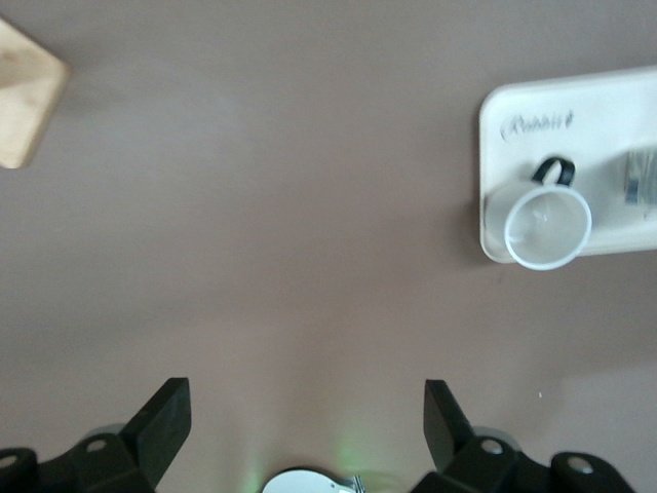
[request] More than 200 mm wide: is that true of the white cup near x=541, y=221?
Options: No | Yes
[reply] No
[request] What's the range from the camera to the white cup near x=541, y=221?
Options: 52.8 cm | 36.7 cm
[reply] 52.8 cm
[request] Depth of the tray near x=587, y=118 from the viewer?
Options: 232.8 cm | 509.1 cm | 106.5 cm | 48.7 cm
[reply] 48.7 cm
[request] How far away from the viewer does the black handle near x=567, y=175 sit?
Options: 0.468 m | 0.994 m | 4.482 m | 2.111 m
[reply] 0.468 m
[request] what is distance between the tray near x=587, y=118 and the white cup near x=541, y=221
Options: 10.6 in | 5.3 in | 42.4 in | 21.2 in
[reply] 5.3 in
